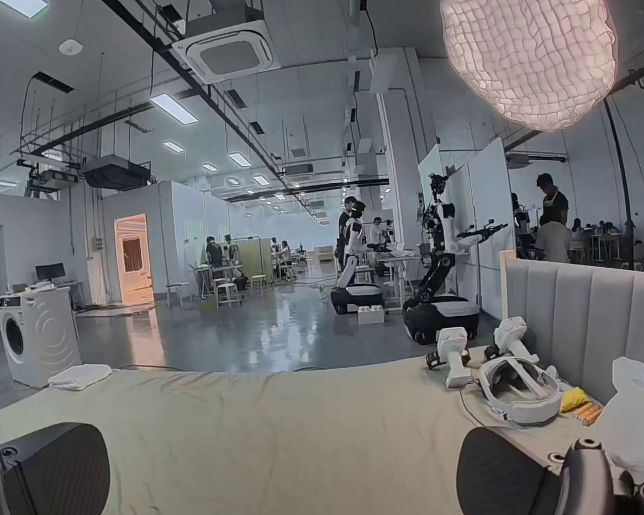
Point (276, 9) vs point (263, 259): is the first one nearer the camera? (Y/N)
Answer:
Y
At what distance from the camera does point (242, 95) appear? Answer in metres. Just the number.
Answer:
7.01
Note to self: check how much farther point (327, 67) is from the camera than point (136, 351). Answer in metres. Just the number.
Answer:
3.15
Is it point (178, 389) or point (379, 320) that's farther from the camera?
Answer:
point (379, 320)
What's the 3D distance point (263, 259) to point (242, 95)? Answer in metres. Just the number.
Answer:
4.16
